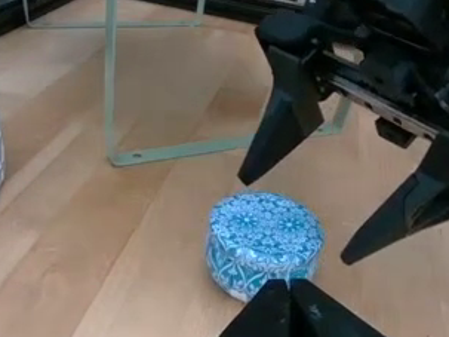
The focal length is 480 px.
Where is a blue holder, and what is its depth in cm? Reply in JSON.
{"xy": [265, 245], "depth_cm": 24.5}
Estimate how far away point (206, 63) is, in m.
0.53
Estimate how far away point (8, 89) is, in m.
0.41
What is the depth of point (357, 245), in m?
0.24
